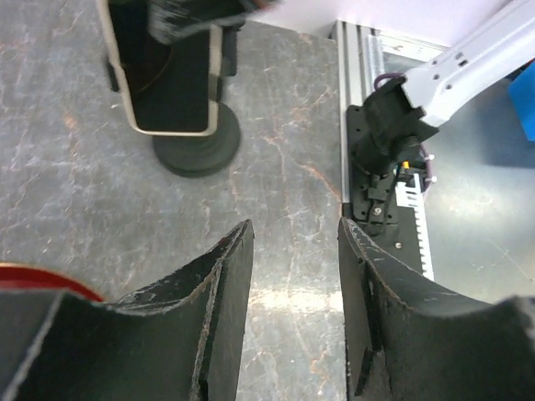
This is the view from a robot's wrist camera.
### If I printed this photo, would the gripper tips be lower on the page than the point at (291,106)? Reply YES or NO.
YES.

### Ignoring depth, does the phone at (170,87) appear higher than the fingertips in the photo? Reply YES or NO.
YES.

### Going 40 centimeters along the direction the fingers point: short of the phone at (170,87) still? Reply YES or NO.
NO.

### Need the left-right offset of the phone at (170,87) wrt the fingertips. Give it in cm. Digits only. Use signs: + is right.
-10.8

